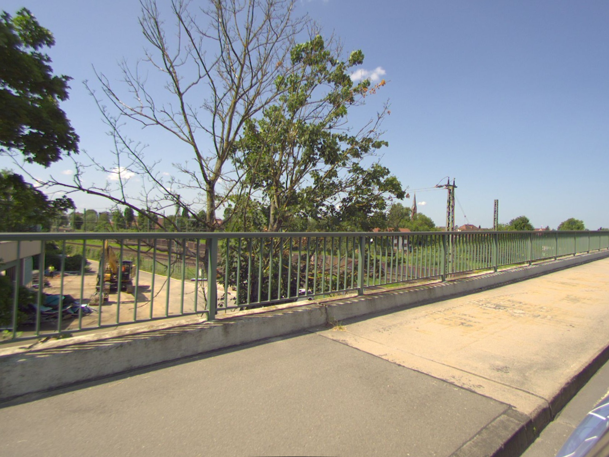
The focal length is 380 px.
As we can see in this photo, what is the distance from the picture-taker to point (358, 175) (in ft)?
29.9

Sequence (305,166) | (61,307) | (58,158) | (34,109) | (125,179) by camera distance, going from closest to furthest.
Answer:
(34,109)
(58,158)
(125,179)
(305,166)
(61,307)

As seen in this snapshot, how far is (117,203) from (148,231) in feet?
19.0

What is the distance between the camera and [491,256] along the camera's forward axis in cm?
878

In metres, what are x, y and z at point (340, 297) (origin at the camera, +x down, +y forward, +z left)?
(7.85, 45.13, -4.26)

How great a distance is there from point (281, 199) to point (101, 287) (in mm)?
35107

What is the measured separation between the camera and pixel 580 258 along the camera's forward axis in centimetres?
1356

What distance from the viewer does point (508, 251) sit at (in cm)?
938

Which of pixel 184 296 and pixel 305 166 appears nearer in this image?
pixel 305 166

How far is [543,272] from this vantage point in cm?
1026

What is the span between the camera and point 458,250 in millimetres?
7674

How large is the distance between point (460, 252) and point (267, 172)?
4605mm

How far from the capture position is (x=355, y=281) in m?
10.2

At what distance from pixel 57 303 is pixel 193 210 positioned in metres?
30.1

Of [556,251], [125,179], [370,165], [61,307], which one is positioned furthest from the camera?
[61,307]

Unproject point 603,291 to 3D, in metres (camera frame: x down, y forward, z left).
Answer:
(1.24, 7.94, -6.16)

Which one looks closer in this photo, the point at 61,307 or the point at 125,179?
the point at 125,179

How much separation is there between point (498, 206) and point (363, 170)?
45.1m

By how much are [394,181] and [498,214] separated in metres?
44.3

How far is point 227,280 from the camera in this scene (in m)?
7.98

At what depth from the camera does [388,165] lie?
30.2 feet

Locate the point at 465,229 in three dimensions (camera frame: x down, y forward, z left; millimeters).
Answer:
(7, 7781, -3277)

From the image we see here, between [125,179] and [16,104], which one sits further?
[125,179]
